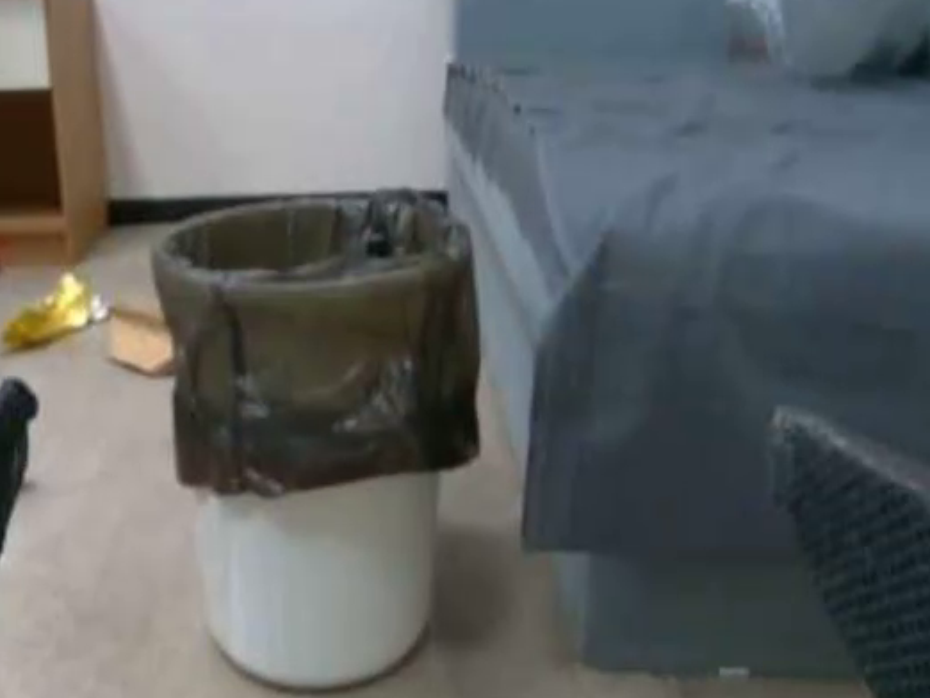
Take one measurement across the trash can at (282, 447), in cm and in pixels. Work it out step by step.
Real size ≈ 22.8 cm
Endpoints: (177, 458), (477, 427)
Size in pixels = √((477 − 177)² + (458 − 427)²) = 302 px
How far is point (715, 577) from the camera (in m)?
0.66
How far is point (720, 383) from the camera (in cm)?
57.6
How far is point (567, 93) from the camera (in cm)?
103.6
